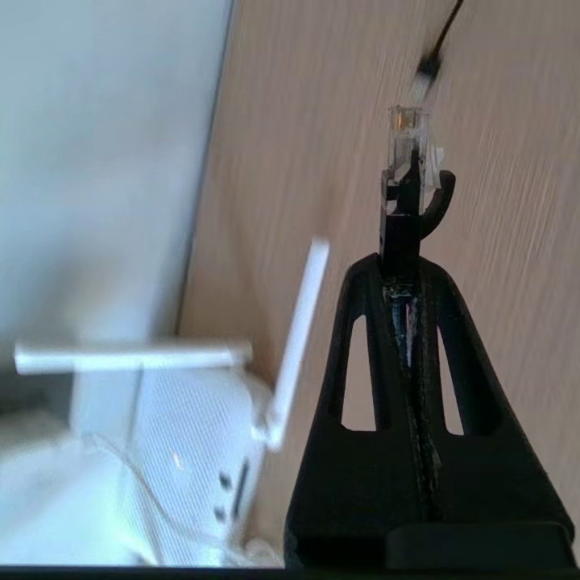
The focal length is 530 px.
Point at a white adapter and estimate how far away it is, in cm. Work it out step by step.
Location: (18, 448)
Edges: (9, 413), (29, 484)
Span in pixels = sqrt((29 - 9)**2 + (484 - 413)**2) = 74 px
Actual span ~ 5.1 cm
Distance from the camera = focal length * actual span / span in pixels = 530 * 5.1 / 74 = 36.5 cm
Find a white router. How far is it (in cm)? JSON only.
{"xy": [212, 416], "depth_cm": 42.9}
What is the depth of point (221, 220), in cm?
45.4
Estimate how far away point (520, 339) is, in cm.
34.2
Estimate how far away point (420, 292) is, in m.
0.11
